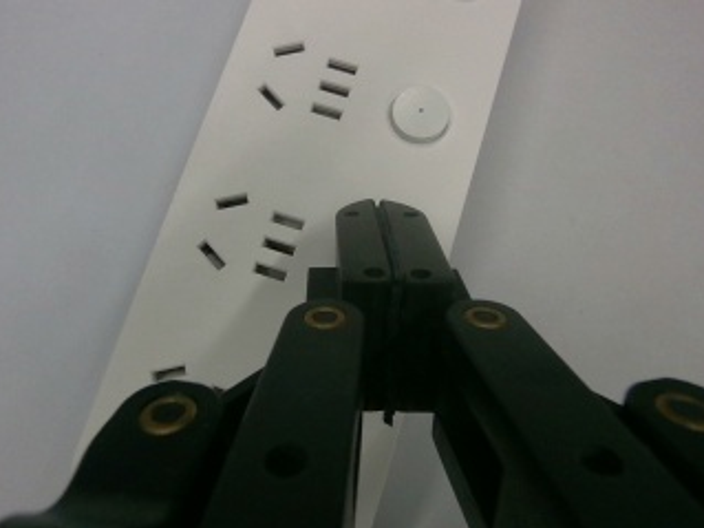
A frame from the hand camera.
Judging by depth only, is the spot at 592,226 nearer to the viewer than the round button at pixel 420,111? No
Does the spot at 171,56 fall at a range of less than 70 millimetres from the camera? No
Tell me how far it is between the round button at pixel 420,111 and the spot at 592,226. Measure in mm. 67 millimetres
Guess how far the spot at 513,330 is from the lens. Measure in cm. 7.3 centimetres
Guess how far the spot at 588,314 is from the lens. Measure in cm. 13.9 centimetres
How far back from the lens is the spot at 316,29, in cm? 12.2 centimetres
